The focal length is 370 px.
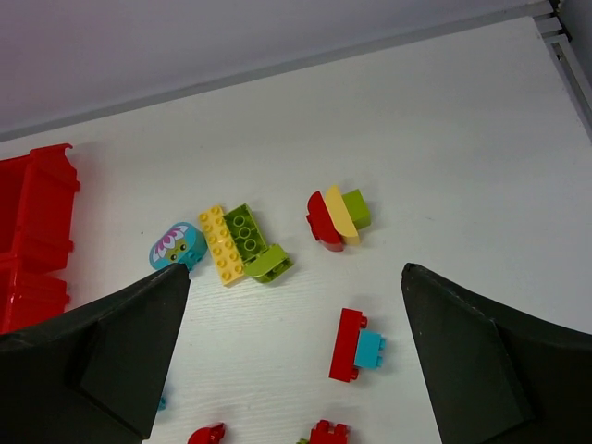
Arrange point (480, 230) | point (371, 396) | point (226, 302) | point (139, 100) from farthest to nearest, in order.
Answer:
point (139, 100), point (226, 302), point (480, 230), point (371, 396)

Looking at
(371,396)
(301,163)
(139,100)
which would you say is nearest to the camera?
(371,396)

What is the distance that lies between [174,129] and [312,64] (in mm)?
209

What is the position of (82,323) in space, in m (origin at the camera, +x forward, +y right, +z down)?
(0.084, -0.049, 0.024)

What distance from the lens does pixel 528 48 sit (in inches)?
16.78

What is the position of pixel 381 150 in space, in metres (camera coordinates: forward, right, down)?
(0.422, 0.103, -0.081)

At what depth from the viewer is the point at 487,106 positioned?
16.23 inches

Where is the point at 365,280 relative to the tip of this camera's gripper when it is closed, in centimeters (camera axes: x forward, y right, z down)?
(22.6, 7.5, 4.1)

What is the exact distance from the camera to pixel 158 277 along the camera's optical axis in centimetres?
12.5

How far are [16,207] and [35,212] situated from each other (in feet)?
0.42

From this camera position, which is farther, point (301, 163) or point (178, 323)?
point (301, 163)

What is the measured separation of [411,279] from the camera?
0.14 metres

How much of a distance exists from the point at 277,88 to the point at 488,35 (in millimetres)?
272

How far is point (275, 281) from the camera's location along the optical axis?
396mm

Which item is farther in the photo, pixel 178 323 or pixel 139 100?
pixel 139 100

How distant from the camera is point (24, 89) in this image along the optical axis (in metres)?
0.52

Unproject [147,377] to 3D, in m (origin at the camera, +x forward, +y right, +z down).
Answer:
(0.111, -0.044, 0.048)

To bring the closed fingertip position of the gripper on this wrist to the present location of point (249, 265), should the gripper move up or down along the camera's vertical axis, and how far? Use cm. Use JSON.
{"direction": "down", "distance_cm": 2.5}

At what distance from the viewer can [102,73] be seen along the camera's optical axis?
1.657 feet

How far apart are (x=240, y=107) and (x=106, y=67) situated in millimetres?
194

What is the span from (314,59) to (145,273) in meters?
0.35

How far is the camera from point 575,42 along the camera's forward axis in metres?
0.43

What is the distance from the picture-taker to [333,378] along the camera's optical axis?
0.35 meters

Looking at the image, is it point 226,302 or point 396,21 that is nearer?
point 226,302

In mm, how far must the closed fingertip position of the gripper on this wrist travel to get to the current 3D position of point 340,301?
237

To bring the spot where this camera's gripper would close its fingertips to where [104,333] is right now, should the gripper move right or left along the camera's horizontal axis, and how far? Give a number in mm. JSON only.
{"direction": "left", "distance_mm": 45}

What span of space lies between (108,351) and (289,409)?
30.2cm
